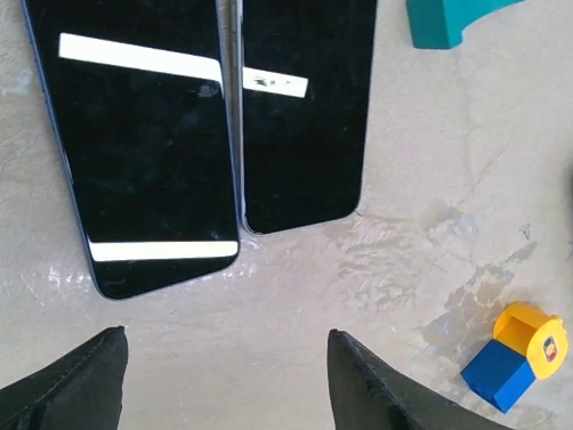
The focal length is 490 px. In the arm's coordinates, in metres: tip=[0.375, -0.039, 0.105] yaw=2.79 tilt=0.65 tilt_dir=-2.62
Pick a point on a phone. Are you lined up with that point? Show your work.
Phone: at (122, 33)
Where the gripper would land if it went straight down: (149, 250)
Gap right in the picture ~ -0.007 m
Gap up in the picture ~ 0.088 m
Picture right, in the arm's axes = (cos(yaw), sin(yaw)) = (cos(2.79), sin(2.79)) = (-0.939, 0.344)
Picture up, in the arm's axes = (-sin(yaw), cos(yaw)) = (-0.344, -0.939)
Move = gap right * picture right + gap up * picture up = -0.007 * (-0.939, 0.344) + 0.088 * (-0.344, -0.939) = (-0.024, -0.085) m
Target = tip + move = (0.375, -0.039) + (-0.024, -0.085) = (0.351, -0.124) m
Distance to move = sqrt((-0.024)**2 + (-0.085)**2) = 0.088 m
Lined up (within 0.02 m)? 0.088 >= 0.02, so no
